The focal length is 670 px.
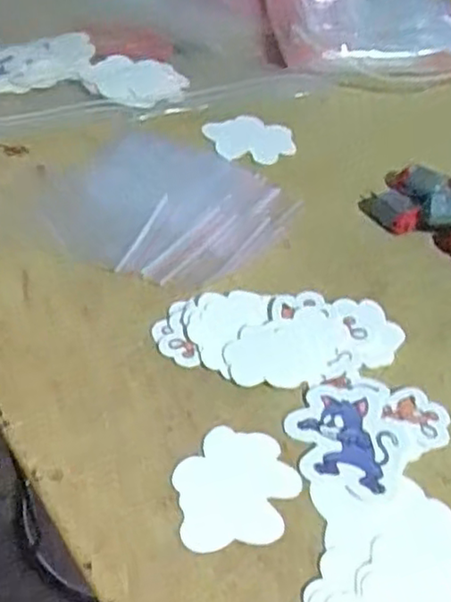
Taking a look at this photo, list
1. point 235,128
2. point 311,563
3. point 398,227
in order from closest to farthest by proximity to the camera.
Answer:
point 311,563 < point 398,227 < point 235,128

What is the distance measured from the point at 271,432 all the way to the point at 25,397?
0.400 feet

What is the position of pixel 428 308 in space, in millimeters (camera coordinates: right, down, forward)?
(112, 5, 384)

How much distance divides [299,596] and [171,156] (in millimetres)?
302

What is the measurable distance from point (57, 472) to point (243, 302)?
0.136 m

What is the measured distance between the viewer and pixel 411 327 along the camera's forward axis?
370 mm

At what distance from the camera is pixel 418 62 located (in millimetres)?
551

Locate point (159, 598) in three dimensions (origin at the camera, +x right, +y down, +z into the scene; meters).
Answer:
(-0.026, 0.120, 0.260)

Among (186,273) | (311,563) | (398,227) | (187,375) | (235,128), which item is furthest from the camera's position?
(235,128)

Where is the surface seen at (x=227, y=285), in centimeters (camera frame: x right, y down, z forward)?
(0.1, -0.8, 37.5)

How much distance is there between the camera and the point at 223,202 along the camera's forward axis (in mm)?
427

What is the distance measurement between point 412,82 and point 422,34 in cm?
3.8

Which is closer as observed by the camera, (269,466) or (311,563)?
(311,563)

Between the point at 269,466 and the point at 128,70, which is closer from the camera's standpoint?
the point at 269,466

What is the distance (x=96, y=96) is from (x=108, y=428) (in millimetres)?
283

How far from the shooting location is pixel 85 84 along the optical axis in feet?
1.662

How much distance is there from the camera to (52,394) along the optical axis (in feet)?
1.074

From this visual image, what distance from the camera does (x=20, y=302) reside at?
14.74 inches

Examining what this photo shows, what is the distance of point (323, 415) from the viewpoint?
326 mm

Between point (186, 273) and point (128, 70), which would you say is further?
point (128, 70)

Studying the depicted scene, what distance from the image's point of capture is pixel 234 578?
27.0 centimetres

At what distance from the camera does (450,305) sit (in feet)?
1.272

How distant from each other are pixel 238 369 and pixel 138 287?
80 millimetres
